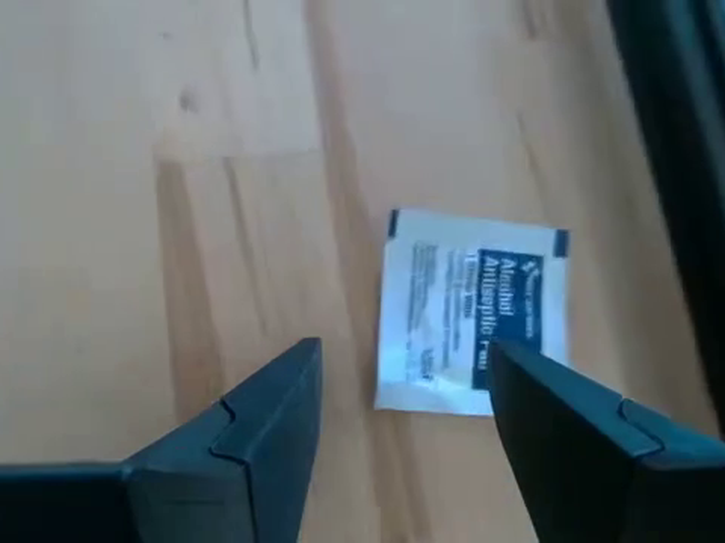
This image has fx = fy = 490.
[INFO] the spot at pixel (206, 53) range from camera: 13.3 cm.
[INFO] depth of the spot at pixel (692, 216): 13.6 cm.
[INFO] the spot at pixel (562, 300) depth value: 13.2 cm.
